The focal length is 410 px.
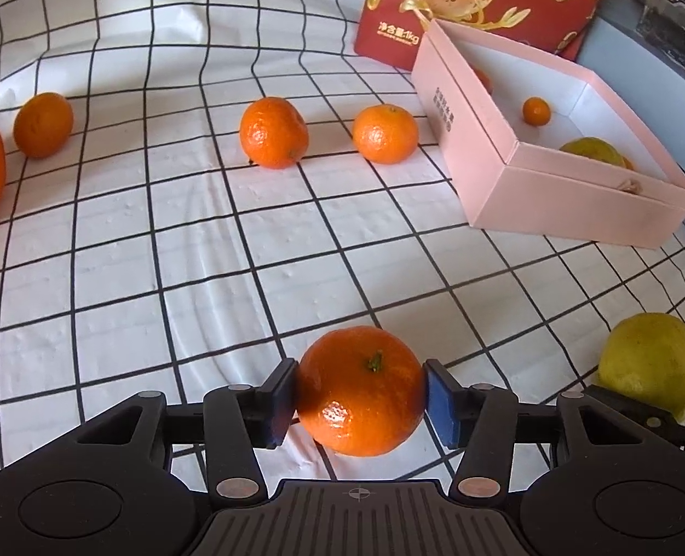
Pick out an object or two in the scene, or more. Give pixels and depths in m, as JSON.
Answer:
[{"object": "checked cloth", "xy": [138, 249], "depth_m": 0.196}]

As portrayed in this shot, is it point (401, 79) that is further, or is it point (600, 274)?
point (401, 79)

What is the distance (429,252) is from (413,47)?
240 millimetres

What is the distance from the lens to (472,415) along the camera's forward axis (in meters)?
0.098

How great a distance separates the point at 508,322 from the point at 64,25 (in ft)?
1.276

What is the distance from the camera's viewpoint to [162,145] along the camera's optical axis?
246 mm

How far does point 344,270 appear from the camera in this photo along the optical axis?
0.688 ft

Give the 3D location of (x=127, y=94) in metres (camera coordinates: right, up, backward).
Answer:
(-0.169, 0.141, -0.265)

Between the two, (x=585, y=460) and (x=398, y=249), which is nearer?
(x=585, y=460)

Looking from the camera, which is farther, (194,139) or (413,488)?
(194,139)

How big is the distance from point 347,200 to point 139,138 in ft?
0.497

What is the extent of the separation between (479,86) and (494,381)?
177mm

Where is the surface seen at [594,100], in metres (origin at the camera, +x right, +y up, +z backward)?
(0.264, 0.186, -0.343)

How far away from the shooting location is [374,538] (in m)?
0.051

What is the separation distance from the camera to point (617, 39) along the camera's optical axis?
33.3 centimetres

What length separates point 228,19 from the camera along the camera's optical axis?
0.280 meters

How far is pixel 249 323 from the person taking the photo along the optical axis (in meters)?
0.183

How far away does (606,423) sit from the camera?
0.236 feet
